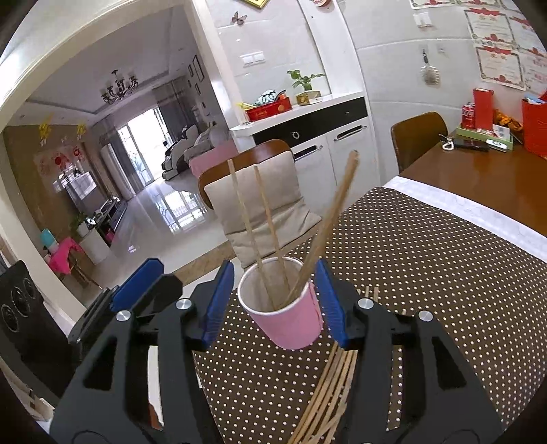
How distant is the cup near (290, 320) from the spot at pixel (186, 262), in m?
1.86

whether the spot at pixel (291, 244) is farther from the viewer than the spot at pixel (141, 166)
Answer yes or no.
no

